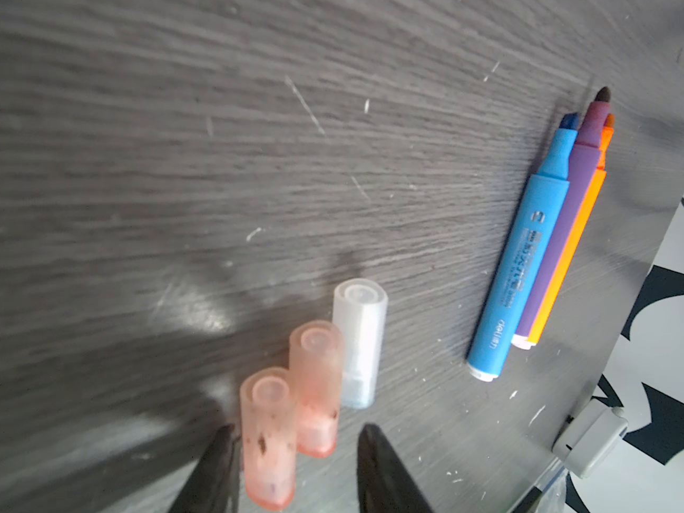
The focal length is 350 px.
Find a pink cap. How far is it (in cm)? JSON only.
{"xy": [316, 340], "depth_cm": 9.8}
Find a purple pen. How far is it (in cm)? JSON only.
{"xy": [584, 160], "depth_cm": 16.6}
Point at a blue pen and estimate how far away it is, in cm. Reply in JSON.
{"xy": [545, 192], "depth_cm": 15.5}
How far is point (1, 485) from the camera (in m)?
0.068
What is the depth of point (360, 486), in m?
0.094
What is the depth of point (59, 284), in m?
0.063
